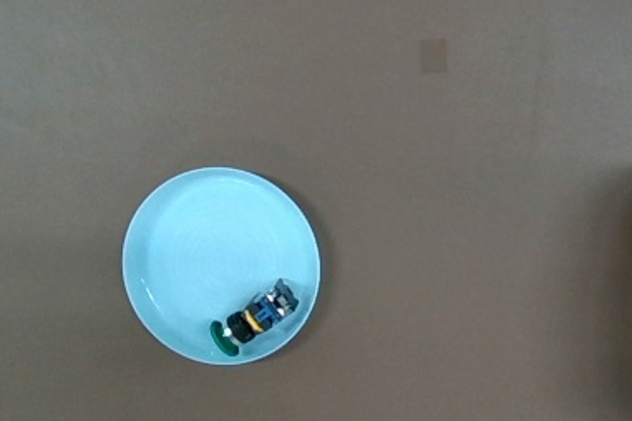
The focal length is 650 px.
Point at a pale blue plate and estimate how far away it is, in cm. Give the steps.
Location: (219, 232)
Edges: (123, 266), (319, 266)
Size in the image = 319 - 123 = 196 px
Physical size: about 18.5 cm
Depth = focal length * physical size / size in the image = 650 * 18.5 / 196 = 61.4 cm
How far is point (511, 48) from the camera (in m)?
0.569
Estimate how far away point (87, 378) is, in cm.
63.4
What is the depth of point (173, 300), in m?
0.616
